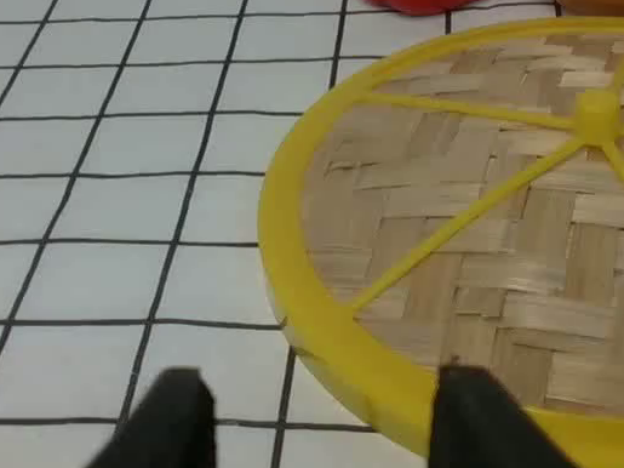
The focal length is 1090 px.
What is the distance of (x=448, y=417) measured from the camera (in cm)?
10.5

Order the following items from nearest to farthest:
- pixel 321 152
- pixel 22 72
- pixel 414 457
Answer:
pixel 414 457 → pixel 321 152 → pixel 22 72

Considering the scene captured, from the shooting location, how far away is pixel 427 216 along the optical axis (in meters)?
0.33

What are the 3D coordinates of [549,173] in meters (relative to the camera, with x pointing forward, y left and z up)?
(0.329, -0.071, 0.018)

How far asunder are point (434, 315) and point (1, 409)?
0.422 ft

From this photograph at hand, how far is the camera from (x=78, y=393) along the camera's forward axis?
1.063 ft

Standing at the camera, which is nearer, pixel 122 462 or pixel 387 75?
pixel 122 462

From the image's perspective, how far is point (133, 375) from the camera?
1.075 feet

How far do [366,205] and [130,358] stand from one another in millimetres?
86

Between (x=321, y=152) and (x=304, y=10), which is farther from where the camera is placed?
(x=304, y=10)

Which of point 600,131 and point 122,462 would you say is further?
point 600,131

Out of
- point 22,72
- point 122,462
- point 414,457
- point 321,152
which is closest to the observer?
point 122,462

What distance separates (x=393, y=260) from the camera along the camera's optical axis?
32.3 cm

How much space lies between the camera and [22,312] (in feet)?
1.15

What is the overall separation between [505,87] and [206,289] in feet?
0.40

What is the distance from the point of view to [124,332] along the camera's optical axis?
34.1 cm

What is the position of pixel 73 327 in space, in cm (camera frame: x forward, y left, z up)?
(34.5, 7.5, -2.9)

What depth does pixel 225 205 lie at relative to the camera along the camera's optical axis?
38.2 centimetres

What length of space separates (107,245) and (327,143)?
0.272ft

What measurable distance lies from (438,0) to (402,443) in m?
0.23

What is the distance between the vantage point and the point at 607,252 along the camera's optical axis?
306mm

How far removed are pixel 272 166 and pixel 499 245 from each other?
9.4cm

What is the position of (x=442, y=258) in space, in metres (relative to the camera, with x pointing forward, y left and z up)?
(0.317, -0.038, -0.007)
